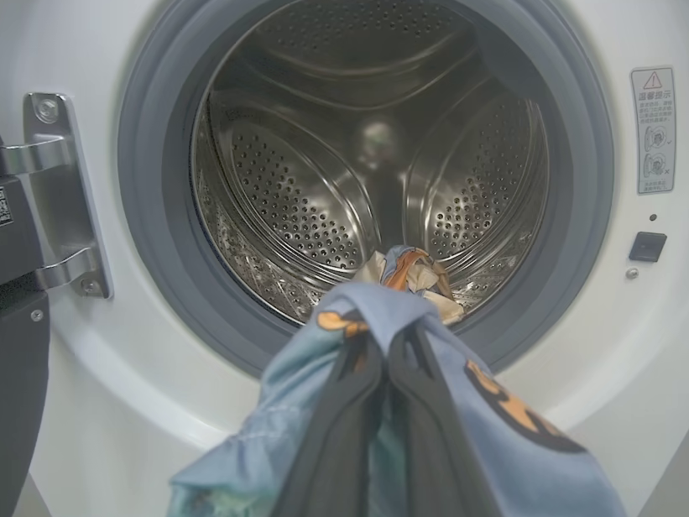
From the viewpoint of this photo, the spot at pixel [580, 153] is 0.254 metres away.
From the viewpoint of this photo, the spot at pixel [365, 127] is 0.606 metres away.
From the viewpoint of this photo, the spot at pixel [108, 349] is 0.348 metres away.
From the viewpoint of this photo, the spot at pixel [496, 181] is 0.634 metres away.
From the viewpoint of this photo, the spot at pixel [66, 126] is 0.271 metres away.
